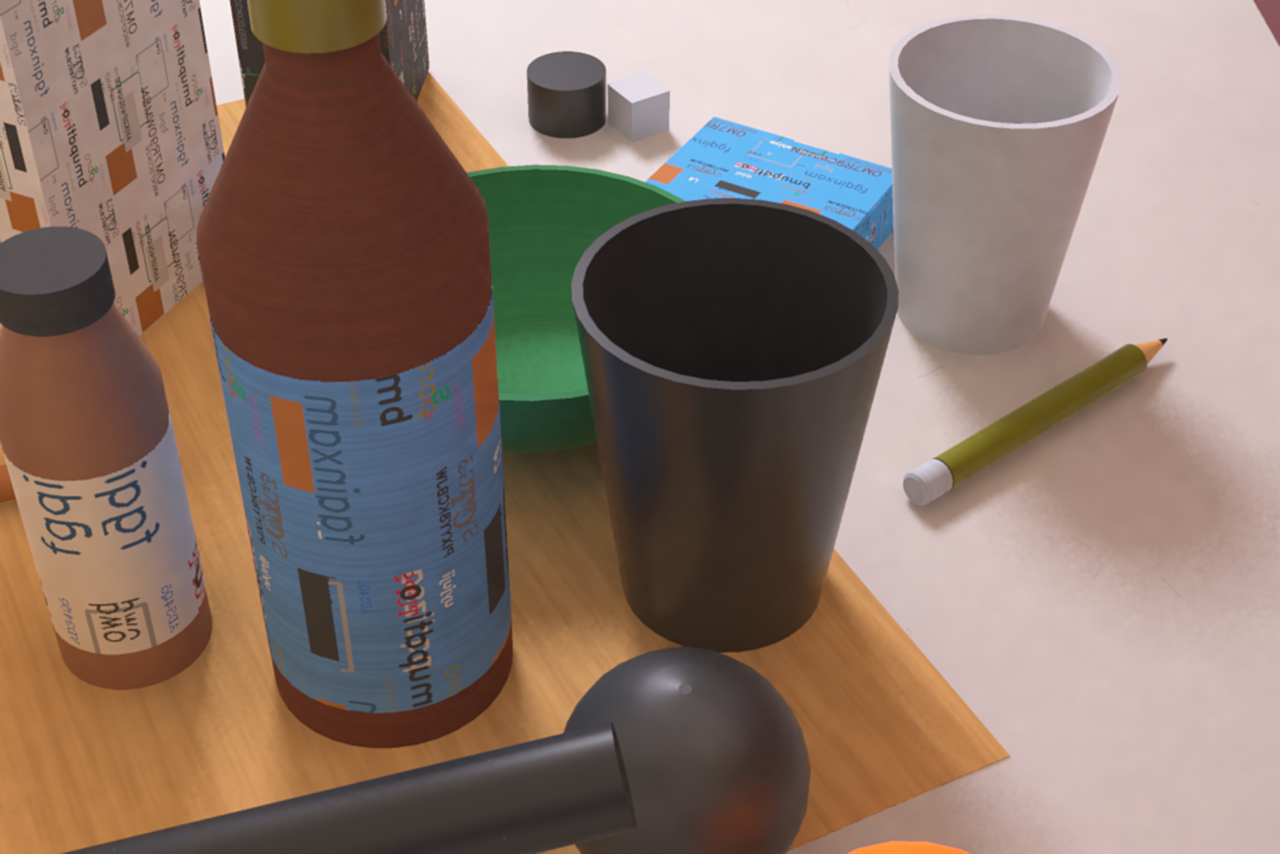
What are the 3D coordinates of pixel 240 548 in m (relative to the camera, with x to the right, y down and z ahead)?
(-0.125, 0.038, 0.584)

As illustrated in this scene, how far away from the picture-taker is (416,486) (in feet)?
1.522

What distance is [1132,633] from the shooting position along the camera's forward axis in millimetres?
557

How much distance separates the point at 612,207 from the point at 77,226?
183 mm

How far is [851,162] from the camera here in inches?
28.11

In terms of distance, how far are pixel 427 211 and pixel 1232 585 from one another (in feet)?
0.950

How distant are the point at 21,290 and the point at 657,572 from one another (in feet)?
0.622

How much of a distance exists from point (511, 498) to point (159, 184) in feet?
0.569

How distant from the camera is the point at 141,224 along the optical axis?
2.128 feet

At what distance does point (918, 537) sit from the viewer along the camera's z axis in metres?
0.589

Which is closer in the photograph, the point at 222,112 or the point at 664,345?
the point at 664,345

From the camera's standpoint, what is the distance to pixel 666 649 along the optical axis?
0.473 meters

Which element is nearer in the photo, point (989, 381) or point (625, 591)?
point (625, 591)

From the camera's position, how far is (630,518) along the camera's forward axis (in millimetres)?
526

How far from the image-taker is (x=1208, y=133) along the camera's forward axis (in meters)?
0.778

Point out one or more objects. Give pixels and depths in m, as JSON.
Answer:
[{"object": "bottle", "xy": [360, 386], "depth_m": 0.439}]

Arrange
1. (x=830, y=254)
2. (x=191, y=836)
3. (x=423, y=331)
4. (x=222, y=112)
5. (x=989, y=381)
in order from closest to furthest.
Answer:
(x=191, y=836)
(x=423, y=331)
(x=830, y=254)
(x=989, y=381)
(x=222, y=112)

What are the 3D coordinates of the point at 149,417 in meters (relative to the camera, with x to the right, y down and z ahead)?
(-0.129, -0.002, 0.490)
